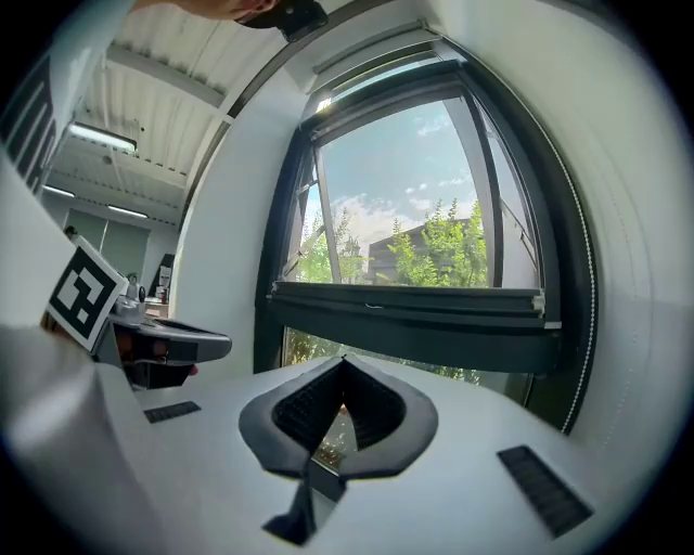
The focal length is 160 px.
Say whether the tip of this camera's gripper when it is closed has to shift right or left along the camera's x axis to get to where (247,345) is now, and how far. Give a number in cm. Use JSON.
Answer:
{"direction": "left", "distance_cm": 31.0}

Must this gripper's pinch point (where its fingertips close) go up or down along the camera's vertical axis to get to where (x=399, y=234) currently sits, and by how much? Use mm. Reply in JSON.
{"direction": "up", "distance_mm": 196}

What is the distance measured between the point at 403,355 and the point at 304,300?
0.907 feet

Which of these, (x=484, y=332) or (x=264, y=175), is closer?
(x=484, y=332)

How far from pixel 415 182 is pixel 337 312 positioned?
512 mm

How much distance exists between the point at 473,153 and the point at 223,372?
1.05m

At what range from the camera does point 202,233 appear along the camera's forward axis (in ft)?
1.18

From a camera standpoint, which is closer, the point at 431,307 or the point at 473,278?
the point at 431,307

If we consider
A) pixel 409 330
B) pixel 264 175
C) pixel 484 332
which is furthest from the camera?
pixel 264 175

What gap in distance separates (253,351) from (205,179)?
1.816ft

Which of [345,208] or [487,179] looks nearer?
[487,179]

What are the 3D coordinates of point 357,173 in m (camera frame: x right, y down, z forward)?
(0.051, -0.419, 0.626)

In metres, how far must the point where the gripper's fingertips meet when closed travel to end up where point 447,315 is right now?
0.22

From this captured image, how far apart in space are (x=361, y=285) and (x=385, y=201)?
1.323 feet

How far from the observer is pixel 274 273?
523mm

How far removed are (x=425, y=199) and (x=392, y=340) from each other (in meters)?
0.48

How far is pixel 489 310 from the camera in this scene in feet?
0.68

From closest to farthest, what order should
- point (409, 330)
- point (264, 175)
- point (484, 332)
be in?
point (484, 332) → point (409, 330) → point (264, 175)

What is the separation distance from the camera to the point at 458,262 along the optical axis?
47.7 cm

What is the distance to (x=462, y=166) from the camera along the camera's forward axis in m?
0.42

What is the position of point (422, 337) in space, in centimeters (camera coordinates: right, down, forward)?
(13.6, 11.2, 26.5)

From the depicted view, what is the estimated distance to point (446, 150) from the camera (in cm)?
43.2

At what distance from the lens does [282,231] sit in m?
0.54

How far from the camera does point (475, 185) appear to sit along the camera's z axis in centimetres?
40.9

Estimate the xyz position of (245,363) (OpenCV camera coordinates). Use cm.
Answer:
(-32.5, 29.3, 45.4)

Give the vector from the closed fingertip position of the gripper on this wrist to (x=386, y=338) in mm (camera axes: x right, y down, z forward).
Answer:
(87, 71, 195)

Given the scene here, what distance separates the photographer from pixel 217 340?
122 millimetres
